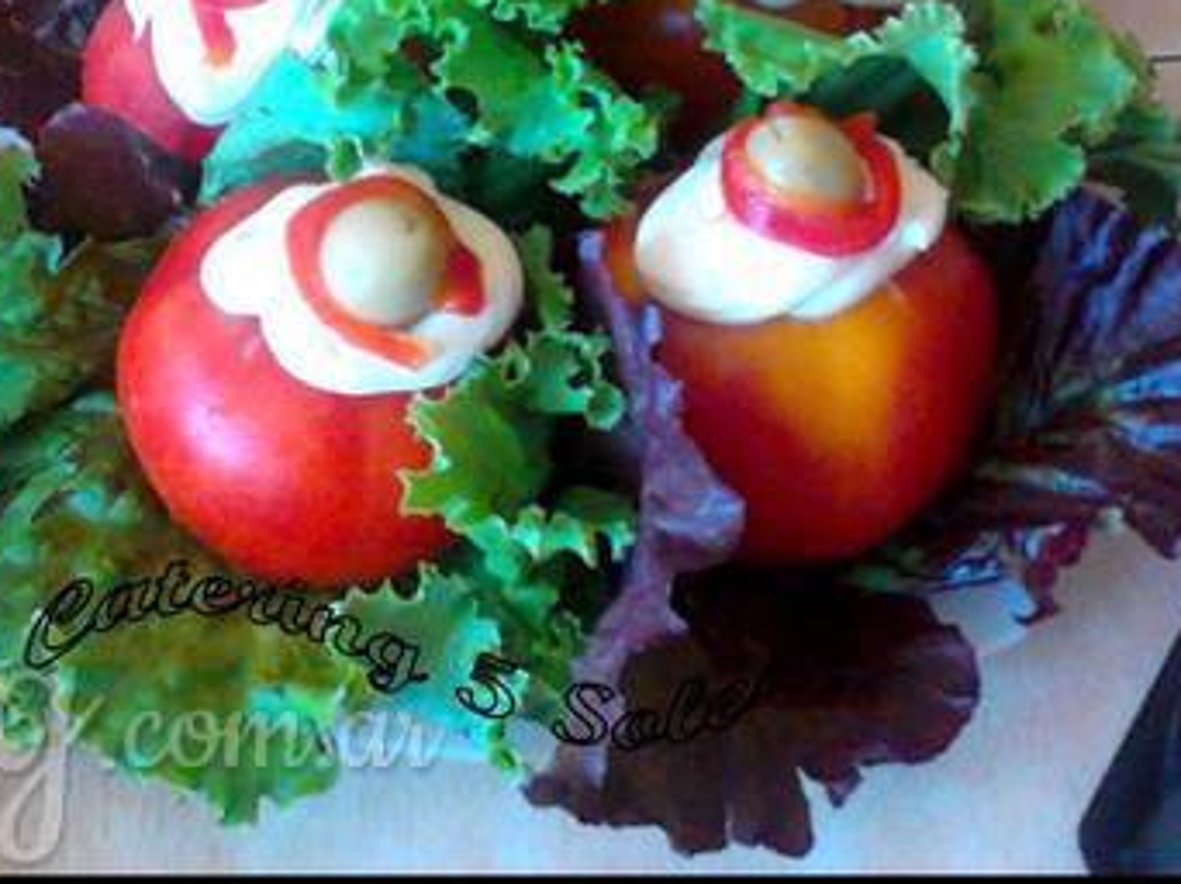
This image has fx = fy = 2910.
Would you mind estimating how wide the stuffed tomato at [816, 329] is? approx. 0.079 m
